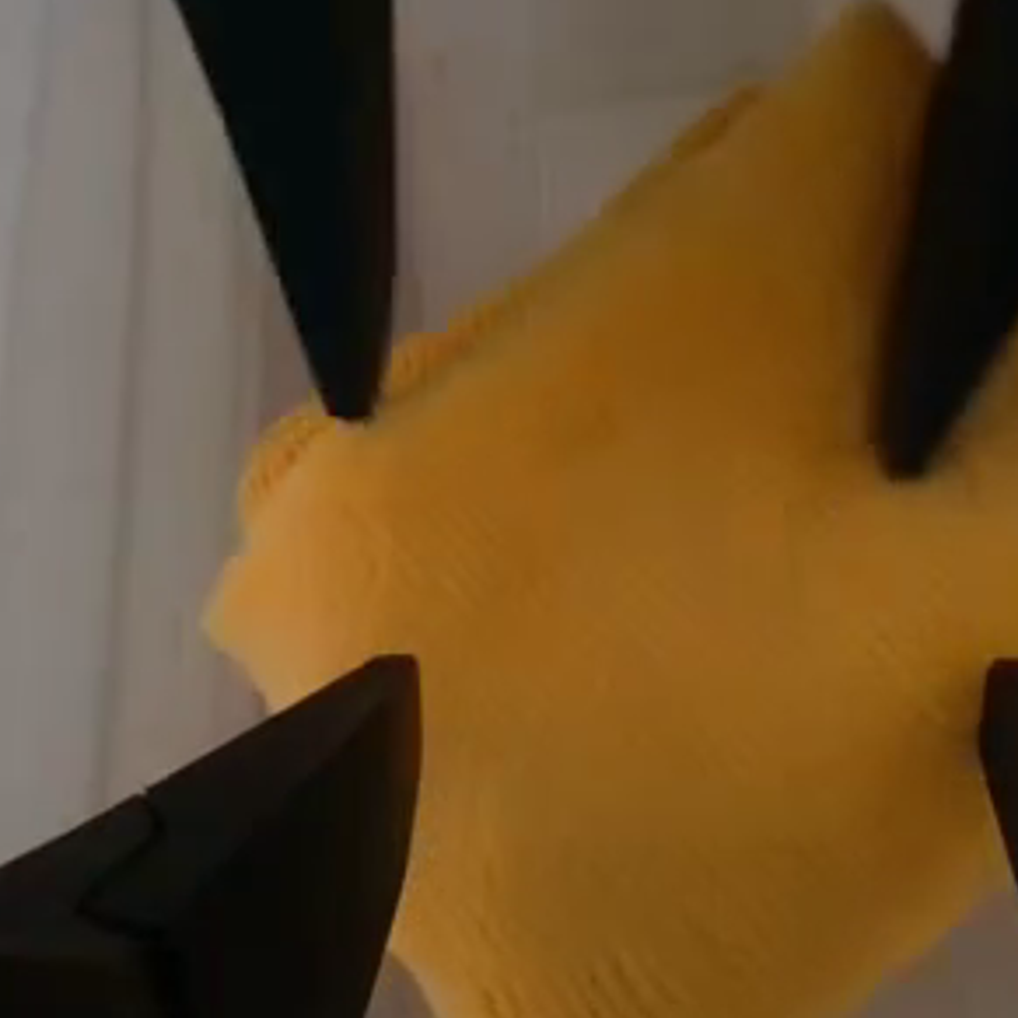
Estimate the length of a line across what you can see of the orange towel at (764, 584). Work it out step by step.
Real size: about 7.9 cm
Edges: (533, 278), (991, 884)
Size in pixels = sqrt((991 - 533)^2 + (884 - 278)^2) = 760 px
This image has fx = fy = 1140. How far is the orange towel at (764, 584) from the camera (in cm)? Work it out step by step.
Distance = focal length * real size / size in pixels = 1140 * 7.9 / 760 = 11.8 cm
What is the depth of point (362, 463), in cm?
11.6
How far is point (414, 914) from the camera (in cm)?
10.9
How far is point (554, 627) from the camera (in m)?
0.11
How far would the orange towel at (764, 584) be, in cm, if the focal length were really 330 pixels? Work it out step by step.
Distance = focal length * real size / size in pixels = 330 * 7.9 / 760 = 3.4 cm
